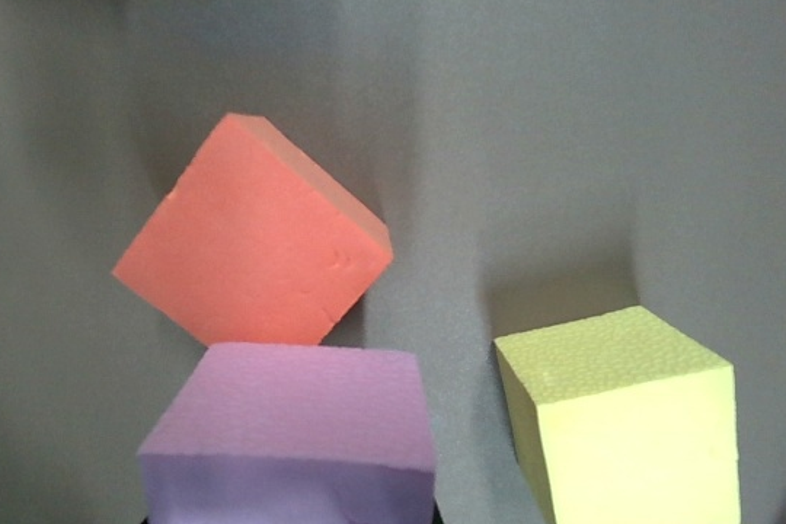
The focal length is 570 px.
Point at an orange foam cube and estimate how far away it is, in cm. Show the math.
Position in the image: (253, 237)
Edge pixels: (175, 185), (341, 318)
Apparent span = √((341 - 175)² + (318 - 185)²) = 213 px
True span ≈ 6.1 cm
Distance = focal length × true span / apparent span = 570 × 6.1 / 213 = 16.3 cm
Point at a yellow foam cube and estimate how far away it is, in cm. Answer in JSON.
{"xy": [625, 427], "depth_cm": 17.6}
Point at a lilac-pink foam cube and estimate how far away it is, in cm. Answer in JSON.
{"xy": [290, 449], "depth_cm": 11.2}
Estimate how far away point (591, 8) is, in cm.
19.3
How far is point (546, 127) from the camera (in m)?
0.205
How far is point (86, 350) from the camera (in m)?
0.238
